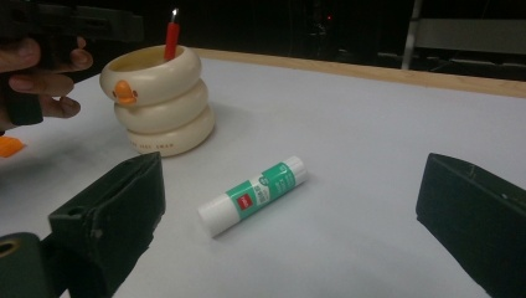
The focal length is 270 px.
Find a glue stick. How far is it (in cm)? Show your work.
Location: (258, 191)
Opposite edges: (204, 223), (303, 166)
Size in pixels = √((303 - 204)² + (223 - 166)²) = 114 px
Real size ≈ 9.4 cm
Distance = focal length · real size / size in pixels = 270 · 9.4 / 114 = 22.3 cm
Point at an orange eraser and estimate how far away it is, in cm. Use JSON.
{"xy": [15, 145], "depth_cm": 35.2}
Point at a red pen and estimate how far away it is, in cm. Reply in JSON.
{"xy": [173, 31], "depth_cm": 28.6}
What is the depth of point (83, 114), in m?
0.422
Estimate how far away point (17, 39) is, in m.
0.207
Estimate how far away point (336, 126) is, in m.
0.310
